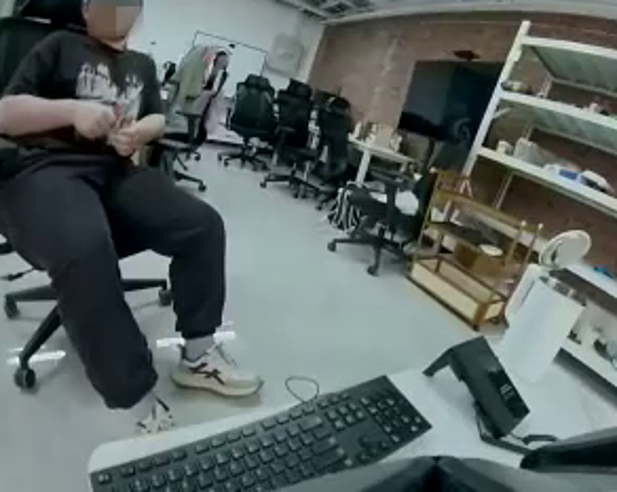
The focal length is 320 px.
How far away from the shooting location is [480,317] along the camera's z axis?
1.575 metres

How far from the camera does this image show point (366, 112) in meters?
4.228

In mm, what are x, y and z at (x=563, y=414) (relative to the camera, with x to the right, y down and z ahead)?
(523, 359, 468)

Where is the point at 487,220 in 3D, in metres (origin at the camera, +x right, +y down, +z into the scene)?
(1.153, -0.210, 1.916)

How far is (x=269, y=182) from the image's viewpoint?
396.8cm

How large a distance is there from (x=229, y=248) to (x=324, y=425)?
1753 mm

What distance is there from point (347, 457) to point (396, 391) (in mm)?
154

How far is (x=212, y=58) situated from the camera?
2643mm

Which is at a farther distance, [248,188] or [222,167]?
[222,167]

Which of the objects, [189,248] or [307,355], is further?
[307,355]

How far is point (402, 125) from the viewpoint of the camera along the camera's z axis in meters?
3.009

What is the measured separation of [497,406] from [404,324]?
1.178m

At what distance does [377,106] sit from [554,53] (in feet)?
8.492

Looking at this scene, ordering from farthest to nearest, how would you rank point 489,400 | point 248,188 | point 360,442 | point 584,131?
point 248,188 > point 584,131 > point 489,400 > point 360,442

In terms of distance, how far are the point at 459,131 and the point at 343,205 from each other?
46.07 inches

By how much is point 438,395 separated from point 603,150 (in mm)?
2325

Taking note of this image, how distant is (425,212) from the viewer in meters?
1.993

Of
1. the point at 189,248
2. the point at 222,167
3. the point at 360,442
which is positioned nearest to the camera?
the point at 360,442

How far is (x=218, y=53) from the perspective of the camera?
267.5cm

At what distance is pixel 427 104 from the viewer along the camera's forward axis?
8.780ft

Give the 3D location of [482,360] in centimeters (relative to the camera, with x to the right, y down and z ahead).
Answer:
(31.2, 20.9, 50.2)

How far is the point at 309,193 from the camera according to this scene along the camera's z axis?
3.852 meters
